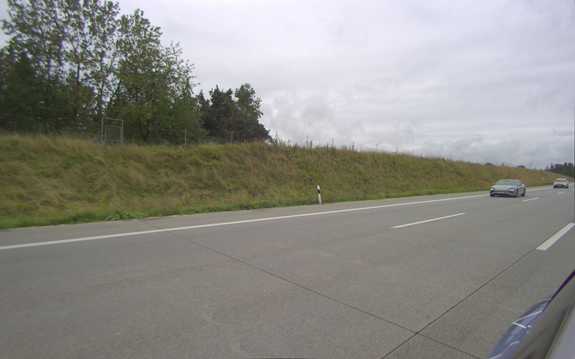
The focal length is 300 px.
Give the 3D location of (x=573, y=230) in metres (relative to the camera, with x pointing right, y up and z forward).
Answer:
(8.39, -1.52, 8.59)

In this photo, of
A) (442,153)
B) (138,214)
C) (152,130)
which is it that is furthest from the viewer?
(442,153)

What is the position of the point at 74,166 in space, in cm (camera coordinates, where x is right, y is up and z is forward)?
(-1064, 48, 1510)

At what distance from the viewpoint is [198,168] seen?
1933 cm

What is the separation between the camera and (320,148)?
1170 inches

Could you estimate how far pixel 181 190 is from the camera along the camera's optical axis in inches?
664

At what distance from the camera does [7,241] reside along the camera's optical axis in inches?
269

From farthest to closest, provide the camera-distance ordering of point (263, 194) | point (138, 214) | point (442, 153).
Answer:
point (442, 153) > point (263, 194) > point (138, 214)

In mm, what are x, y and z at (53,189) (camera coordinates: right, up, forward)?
(-10273, -567, 13270)

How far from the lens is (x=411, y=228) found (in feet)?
29.0

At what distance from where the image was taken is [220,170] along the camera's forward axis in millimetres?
19935

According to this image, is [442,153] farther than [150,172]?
Yes

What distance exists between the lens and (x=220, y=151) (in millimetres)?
21670

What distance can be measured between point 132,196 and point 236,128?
1234 inches

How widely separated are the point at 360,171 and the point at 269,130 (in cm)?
2011

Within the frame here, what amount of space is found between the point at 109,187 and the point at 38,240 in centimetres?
870

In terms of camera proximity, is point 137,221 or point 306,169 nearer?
point 137,221

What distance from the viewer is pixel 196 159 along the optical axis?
19.7 m

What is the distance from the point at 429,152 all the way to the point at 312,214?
139 feet

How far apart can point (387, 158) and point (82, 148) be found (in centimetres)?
3102

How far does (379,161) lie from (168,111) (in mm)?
24542

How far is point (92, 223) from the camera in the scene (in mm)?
9495

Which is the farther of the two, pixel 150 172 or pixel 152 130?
pixel 152 130
